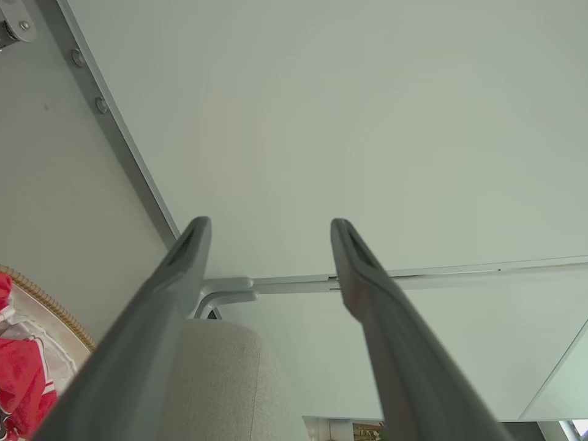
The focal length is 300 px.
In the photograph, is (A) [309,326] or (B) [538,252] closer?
(B) [538,252]

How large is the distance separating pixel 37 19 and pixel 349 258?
2.440 feet

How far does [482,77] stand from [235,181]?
1.690 feet

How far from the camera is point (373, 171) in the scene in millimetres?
668

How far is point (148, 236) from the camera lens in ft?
2.55

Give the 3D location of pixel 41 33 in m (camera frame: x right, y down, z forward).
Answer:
(-0.476, -0.356, 0.488)

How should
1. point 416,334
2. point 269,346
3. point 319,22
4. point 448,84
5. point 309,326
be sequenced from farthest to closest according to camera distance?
point 309,326 → point 269,346 → point 448,84 → point 319,22 → point 416,334

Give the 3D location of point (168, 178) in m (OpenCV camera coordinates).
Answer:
(-0.302, -0.102, 0.690)

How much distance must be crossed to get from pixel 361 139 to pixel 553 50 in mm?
335

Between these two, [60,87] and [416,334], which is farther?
[60,87]

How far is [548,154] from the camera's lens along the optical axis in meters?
0.62

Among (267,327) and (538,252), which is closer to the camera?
(538,252)

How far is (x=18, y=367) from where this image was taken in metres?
0.29

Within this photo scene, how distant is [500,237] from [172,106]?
0.82 metres

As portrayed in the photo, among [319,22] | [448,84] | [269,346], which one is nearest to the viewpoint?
[319,22]

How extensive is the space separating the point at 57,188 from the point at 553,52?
2.961 ft

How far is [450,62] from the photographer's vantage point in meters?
0.52

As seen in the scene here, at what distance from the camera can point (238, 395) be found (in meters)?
0.54

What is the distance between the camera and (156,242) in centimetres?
81.4

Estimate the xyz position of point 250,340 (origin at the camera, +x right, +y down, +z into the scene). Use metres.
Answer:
(-0.093, 0.257, 0.642)

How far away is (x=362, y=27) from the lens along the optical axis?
0.49 metres

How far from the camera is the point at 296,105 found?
0.58m

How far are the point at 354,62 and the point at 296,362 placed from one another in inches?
42.37
